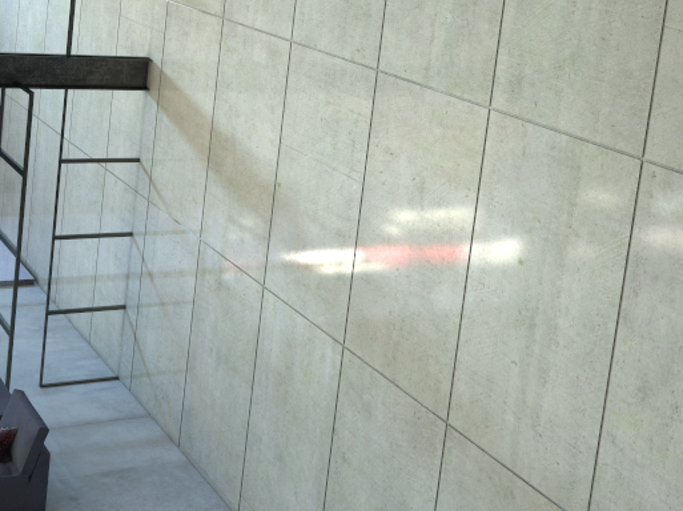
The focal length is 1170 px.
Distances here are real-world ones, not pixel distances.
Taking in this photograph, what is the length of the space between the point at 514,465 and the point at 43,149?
10199mm

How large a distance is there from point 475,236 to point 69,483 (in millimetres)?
5500

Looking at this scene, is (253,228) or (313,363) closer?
(313,363)

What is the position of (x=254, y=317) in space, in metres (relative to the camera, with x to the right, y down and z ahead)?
(-0.81, 0.56, 11.10)

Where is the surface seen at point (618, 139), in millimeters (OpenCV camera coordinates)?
(1641, -696, 7040)

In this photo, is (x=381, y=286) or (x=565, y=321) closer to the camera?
(x=565, y=321)

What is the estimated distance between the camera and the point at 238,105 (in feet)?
36.6

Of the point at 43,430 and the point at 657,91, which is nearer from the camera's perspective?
the point at 657,91

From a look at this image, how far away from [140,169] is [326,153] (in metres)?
4.10

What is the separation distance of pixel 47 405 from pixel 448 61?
22.9 feet

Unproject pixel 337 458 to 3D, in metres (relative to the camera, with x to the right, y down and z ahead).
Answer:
(-0.05, 1.62, 9.99)

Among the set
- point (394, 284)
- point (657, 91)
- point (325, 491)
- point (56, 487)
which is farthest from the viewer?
point (56, 487)

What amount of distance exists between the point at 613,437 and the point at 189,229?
6007 mm

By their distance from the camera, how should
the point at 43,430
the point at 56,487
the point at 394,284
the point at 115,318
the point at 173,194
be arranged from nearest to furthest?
the point at 394,284, the point at 43,430, the point at 56,487, the point at 173,194, the point at 115,318

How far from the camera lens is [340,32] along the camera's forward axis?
955cm

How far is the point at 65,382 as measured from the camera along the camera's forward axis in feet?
45.2

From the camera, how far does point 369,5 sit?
9162 mm

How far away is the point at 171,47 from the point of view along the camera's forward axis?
12455mm

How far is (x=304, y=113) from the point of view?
10124 mm

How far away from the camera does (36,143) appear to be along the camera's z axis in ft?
54.4

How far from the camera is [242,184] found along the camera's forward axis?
1117 centimetres

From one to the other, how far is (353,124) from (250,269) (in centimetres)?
224

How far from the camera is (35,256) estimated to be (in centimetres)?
1675
